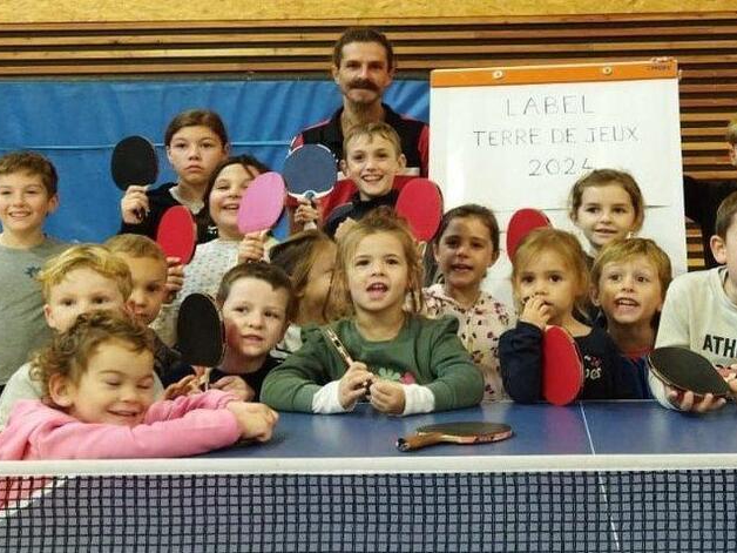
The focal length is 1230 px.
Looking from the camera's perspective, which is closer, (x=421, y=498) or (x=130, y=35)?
(x=421, y=498)

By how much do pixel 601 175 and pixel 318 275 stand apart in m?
1.34

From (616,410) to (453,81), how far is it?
2.47m

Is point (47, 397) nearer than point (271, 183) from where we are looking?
Yes

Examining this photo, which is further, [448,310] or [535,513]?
[448,310]

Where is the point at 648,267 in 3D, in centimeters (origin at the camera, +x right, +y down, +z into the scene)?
(97, -3, 428)

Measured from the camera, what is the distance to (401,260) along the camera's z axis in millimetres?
3850

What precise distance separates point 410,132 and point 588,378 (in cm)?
213

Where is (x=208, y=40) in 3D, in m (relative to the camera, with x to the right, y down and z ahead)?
(-1.00, -1.47, 7.74)

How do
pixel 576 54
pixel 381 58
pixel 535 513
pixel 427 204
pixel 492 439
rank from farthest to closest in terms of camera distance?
pixel 576 54 → pixel 381 58 → pixel 427 204 → pixel 492 439 → pixel 535 513

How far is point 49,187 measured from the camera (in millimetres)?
4777

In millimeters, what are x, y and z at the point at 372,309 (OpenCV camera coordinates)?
(13, 102, 3837)

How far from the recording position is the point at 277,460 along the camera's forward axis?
2.48m

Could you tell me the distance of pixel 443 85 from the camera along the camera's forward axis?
576cm

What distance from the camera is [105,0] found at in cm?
780

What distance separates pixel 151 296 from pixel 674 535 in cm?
236

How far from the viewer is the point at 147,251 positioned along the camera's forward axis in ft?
14.1

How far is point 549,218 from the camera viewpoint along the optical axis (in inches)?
214

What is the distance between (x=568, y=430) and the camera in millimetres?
3349

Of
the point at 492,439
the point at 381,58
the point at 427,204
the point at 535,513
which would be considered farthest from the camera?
the point at 381,58

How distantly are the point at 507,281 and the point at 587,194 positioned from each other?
48 cm

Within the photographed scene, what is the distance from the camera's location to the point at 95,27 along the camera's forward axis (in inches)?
307

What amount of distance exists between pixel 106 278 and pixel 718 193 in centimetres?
303
